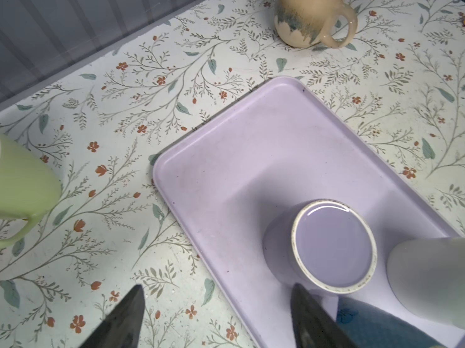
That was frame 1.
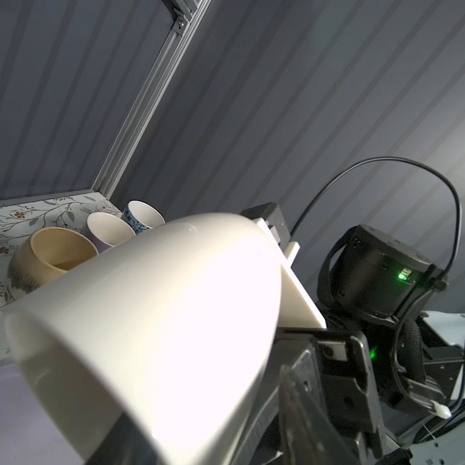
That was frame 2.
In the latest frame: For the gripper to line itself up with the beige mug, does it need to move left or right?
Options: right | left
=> left
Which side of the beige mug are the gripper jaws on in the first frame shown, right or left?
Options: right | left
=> left
